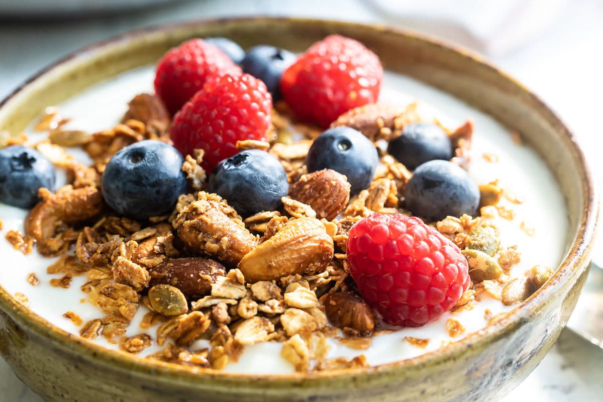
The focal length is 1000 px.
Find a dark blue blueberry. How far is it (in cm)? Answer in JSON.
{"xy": [144, 180], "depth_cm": 20.0}
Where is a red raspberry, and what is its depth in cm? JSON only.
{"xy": [406, 269], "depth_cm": 17.9}
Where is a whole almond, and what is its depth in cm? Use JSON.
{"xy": [290, 253], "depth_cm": 18.5}
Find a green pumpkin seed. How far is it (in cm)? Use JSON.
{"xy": [168, 300], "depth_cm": 18.3}
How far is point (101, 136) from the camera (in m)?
0.227
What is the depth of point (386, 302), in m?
0.181
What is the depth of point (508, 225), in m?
0.208
